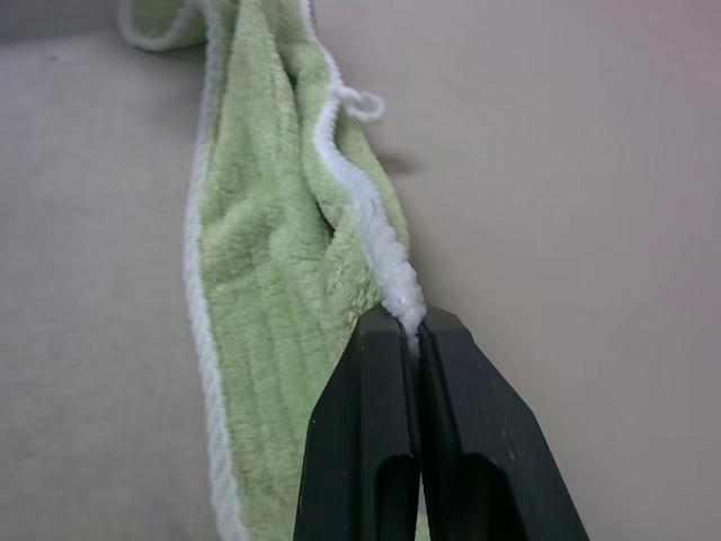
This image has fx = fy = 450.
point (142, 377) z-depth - 0.19 m
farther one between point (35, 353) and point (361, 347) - Point (35, 353)
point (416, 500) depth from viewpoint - 0.06 m
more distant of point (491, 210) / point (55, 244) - Point (491, 210)
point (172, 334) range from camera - 0.20 m
